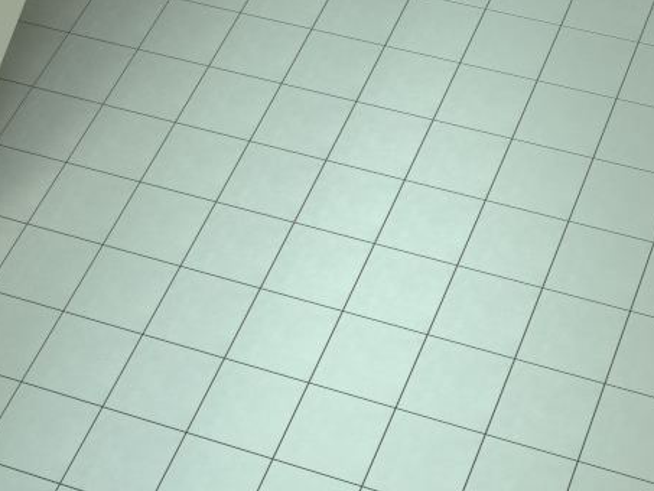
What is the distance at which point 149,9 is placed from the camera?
555 centimetres

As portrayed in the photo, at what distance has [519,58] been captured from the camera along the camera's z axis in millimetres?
5181

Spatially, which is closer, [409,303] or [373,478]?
[373,478]

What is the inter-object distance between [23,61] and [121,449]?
1.96 m

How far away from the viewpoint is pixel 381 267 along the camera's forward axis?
457 cm

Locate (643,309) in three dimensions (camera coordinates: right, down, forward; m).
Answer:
(1.12, 0.23, 4.35)

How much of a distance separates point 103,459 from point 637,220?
2.12 metres

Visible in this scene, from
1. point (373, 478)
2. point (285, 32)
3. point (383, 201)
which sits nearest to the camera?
point (373, 478)

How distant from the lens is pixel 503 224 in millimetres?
4649

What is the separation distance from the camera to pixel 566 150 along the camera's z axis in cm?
485

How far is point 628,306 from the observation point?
4362mm

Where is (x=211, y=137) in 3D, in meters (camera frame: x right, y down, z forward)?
(-0.45, -0.40, 5.05)

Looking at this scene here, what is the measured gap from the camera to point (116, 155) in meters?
5.04

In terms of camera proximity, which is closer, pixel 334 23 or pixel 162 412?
pixel 162 412

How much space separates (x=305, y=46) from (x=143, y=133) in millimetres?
768

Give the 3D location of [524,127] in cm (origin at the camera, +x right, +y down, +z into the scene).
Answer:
(77, -44, 494)

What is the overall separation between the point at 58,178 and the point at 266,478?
5.29 ft

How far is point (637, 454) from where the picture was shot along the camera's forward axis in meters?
3.98

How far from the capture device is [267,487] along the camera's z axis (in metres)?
4.02

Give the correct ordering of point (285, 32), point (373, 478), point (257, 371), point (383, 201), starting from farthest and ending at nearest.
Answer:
point (285, 32) → point (383, 201) → point (257, 371) → point (373, 478)

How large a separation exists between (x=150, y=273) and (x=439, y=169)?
1164 millimetres

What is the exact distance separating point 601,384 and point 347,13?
2069 millimetres

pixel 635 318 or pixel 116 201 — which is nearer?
pixel 635 318
